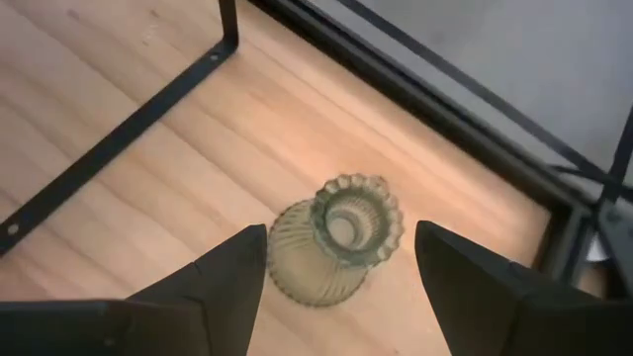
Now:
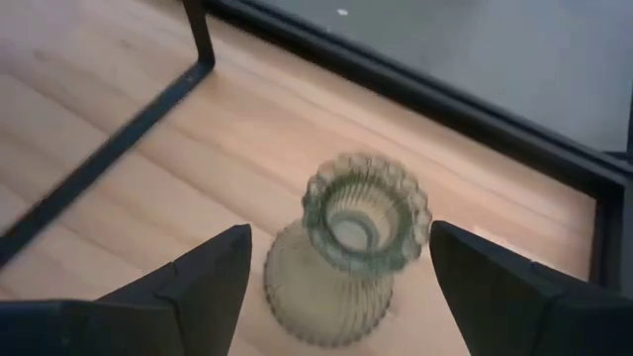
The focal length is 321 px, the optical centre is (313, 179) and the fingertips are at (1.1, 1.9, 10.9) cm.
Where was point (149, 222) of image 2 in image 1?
[173, 190]
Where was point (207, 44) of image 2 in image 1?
[233, 23]
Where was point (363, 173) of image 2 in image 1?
[358, 190]
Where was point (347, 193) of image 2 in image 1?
[344, 200]
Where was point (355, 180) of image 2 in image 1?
[352, 193]
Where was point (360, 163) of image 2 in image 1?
[357, 183]
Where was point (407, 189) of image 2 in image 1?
[389, 207]
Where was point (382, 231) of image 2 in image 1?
[366, 233]
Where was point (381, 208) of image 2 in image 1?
[368, 214]
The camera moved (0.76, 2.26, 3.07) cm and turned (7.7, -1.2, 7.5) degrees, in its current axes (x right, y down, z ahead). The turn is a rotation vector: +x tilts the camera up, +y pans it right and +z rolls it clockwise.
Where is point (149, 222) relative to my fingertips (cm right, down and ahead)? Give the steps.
Match in image 1: (173, 190)
Lens distortion: small
Corrected for the turn = (173, 190) rotated by (-7.7, 1.2, -7.5) degrees = (184, 251)
Disparity in x = 184 - 149 = 35 px
Pixels from centre = 184 - 313 = -129 px
Depth = (focal length × move right - pixels from centre × move ahead) / disparity = (321 × 0.76 - (-129) × 3.07) / 35 = (243.96 - (-396.03)) / 35 = 639.99 / 35 = 18.3 cm
Right of the camera = (x - centre x) × depth / focal length = (149 - 313) × 18.3 / 321 = -9.3 cm
Down from the camera = (y - centre y) × depth / focal length = (222 - 179) × 18.3 / 321 = 2.5 cm
Offset = (right, down, depth) - fingertips = (-9.3, 2.5, 18.3) - (1.1, 1.9, 10.9) = (-10.4, 0.6, 7.4) cm
Between the fingers? no
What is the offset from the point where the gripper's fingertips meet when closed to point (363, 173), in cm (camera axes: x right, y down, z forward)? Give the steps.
Match in image 1: (358, 190)
Lens distortion: small
Corrected for the turn = (358, 190) rotated by (-7.7, 1.2, -7.5) degrees = (369, 227)
Disparity in y = 227 - 173 = 54 px
Pixels from centre = 227 - 179 = 48 px
Depth = (focal length × move down - pixels from centre × move ahead) / disparity = (321 × 2.26 - 48 × 3.07) / 54 = (725.46 - 147.36) / 54 = 578.1 / 54 = 10.7 cm
Right of the camera = (x - centre x) × depth / focal length = (363 - 313) × 10.7 / 321 = 1.7 cm
Down from the camera = (y - centre y) × depth / focal length = (173 - 179) × 10.7 / 321 = -0.2 cm
Offset = (right, down, depth) - fingertips = (1.7, -0.2, 10.7) - (1.1, 1.9, 10.9) = (0.6, -2.1, -0.2) cm
Between the fingers? no
